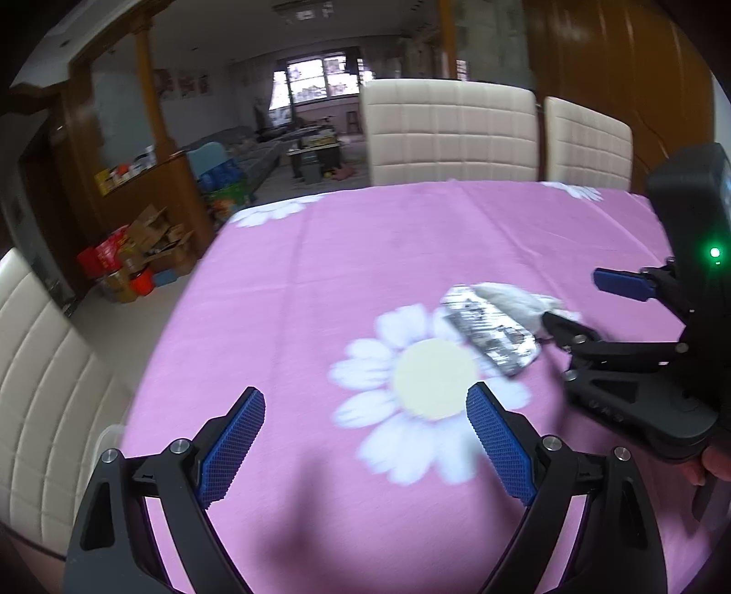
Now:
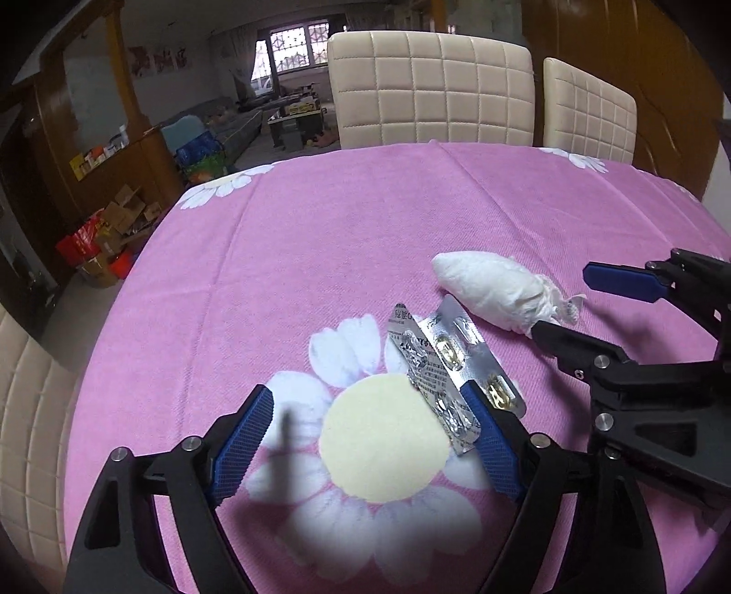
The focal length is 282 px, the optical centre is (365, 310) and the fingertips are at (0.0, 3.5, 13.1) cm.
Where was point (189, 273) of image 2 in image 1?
[264, 275]
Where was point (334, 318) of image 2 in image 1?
[397, 305]
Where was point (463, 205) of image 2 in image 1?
[479, 232]
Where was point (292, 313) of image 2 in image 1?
[366, 302]
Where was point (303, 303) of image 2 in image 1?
[373, 296]
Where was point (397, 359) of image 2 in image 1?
[443, 329]
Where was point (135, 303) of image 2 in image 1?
[210, 297]
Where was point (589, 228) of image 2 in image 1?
[579, 246]
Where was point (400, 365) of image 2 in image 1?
[449, 332]
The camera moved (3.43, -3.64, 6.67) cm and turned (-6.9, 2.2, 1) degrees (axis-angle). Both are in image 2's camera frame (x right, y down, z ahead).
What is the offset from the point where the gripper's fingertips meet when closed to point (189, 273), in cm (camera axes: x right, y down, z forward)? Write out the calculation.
Same point in image 1: (264, 275)
Lens distortion: too large to triangulate
Estimated depth ~ 20.7 cm
Right of the camera ~ -15.1 cm
Down from the camera ~ -3.1 cm
Offset = (right, down, depth) - fingertips = (-15.1, -3.1, 20.7) - (0.0, 3.5, 13.1) = (-15.1, -6.6, 7.6) cm
Is that point where the fingertips would close? no
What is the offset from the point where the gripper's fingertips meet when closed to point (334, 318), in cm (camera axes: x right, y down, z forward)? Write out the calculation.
Same point in image 1: (397, 305)
Lens distortion: small
Corrected for the turn = (397, 305) rotated by (6.9, -2.2, -1) degrees = (386, 270)
Shift in x = 386 - 334 = 52 px
Pixels from centre = 386 - 365 = 21 px
Depth = (focal length * move right - pixels from centre * move ahead) / shift = (282 * 3.43 - 21 * 6.67) / 52 = (967.26 - 140.07) / 52 = 827.19 / 52 = 15.9 cm
Right of the camera = (x - centre x) * depth / focal length = (334 - 365) * 15.9 / 282 = -1.7 cm
Down from the camera = (y - centre y) * depth / focal length = (318 - 310) * 15.9 / 282 = 0.5 cm
Offset = (right, down, depth) - fingertips = (-1.7, 0.5, 15.9) - (0.0, 3.5, 13.1) = (-1.7, -3.0, 2.8) cm
Is that point where the fingertips would close? no
